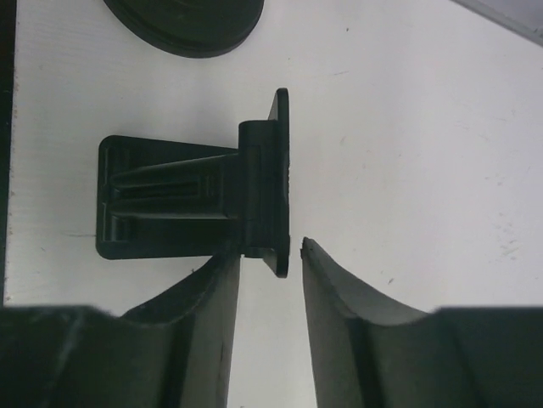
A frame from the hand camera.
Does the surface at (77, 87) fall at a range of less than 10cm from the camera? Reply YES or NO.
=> NO.
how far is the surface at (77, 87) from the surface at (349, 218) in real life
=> 20.9cm.
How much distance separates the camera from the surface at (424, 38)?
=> 33.1cm.
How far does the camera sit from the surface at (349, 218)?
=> 27.4cm.
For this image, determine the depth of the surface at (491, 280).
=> 36.5cm.
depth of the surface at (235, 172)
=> 12.6cm.
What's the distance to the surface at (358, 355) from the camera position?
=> 5.4cm.
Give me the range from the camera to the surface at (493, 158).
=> 37.9cm.
